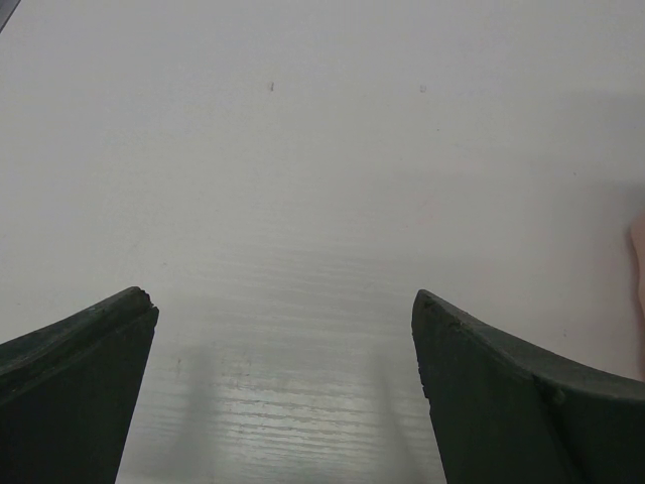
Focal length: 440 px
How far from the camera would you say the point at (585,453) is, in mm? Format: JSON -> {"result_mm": 66}
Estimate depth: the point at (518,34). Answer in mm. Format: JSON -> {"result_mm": 297}
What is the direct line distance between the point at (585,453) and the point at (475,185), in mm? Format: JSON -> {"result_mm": 185}
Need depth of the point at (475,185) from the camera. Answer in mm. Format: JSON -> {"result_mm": 236}
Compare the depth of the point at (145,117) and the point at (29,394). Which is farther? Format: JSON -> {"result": "point at (145,117)"}
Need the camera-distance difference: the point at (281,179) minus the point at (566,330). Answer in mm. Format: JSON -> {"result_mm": 35}
